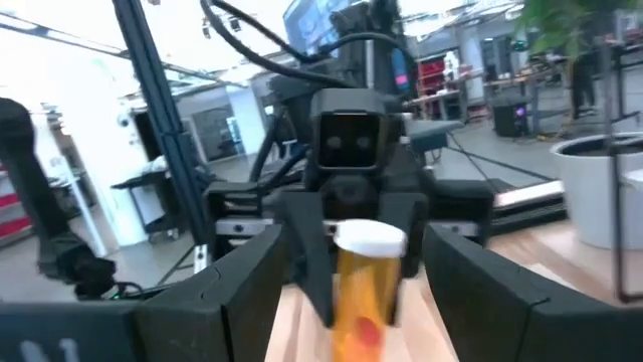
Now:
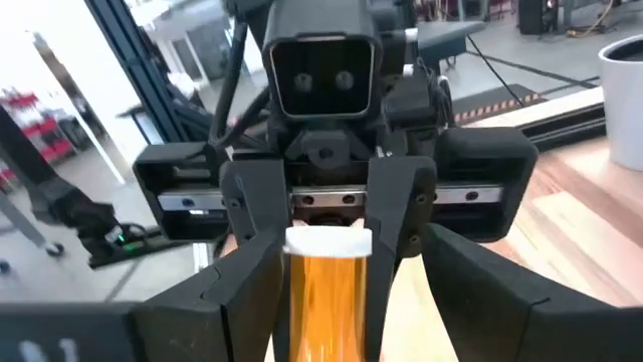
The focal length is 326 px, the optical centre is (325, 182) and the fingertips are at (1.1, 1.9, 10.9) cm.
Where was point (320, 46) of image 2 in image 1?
[349, 119]
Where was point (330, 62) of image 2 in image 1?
[353, 130]
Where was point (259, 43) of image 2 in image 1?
[296, 122]
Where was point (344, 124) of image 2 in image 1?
[359, 177]
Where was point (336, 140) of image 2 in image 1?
[356, 182]
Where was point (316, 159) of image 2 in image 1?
[342, 196]
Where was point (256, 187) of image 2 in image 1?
[301, 211]
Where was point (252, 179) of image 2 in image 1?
[299, 205]
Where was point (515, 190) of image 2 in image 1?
[484, 230]
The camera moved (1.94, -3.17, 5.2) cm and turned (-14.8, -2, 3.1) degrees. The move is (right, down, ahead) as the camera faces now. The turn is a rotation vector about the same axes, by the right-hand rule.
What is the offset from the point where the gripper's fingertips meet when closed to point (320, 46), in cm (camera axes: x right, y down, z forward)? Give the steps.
In image 1: (349, 119)
Lens distortion: small
Without the rotation = (349, 119) rotated by (14.8, 2, -3.1) degrees = (357, 23)
Parallax in x = 357 - 320 = 37 px
Pixels from centre = 357 - 325 = 32 px
Depth = (focal length · move right - pixels from centre · move ahead) / parallax = (326 · 1.94 - 32 · 5.2) / 37 = (632.44 - 166.4) / 37 = 466.04 / 37 = 12.6 cm
Right of the camera = (x - centre x) · depth / focal length = (320 - 325) · 12.6 / 326 = -0.2 cm
Down from the camera = (y - centre y) · depth / focal length = (46 - 182) · 12.6 / 326 = -5.3 cm
From the fingertips = (right, down, depth) - fingertips = (-0.2, -5.3, 12.6) - (1.1, 1.9, 10.9) = (-1.3, -7.2, 1.7) cm
Between the fingers? no
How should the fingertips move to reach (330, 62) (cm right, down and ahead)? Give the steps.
In image 1: (353, 130)
Lens distortion: small
Without the rotation = (353, 130) rotated by (14.8, 2, -3.1) degrees = (362, 35)
Parallax in x = 362 - 330 = 32 px
Pixels from centre = 362 - 325 = 37 px
Depth = (focal length · move right - pixels from centre · move ahead) / parallax = (326 · 1.94 - 37 · 5.2) / 32 = (632.44 - 192.4) / 32 = 440.04 / 32 = 13.8 cm
Right of the camera = (x - centre x) · depth / focal length = (330 - 325) · 13.8 / 326 = 0.2 cm
Down from the camera = (y - centre y) · depth / focal length = (62 - 182) · 13.8 / 326 = -5.1 cm
From the fingertips = (right, down, depth) - fingertips = (0.2, -5.1, 13.8) - (1.1, 1.9, 10.9) = (-0.9, -7.0, 2.9) cm
Between the fingers? no
